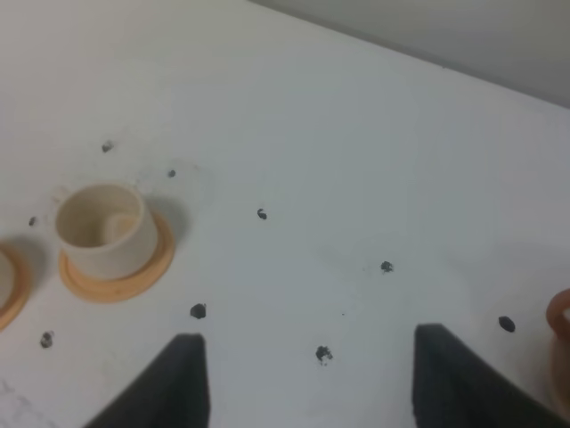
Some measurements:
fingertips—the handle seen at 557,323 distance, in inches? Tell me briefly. 9.1in in a straight line.
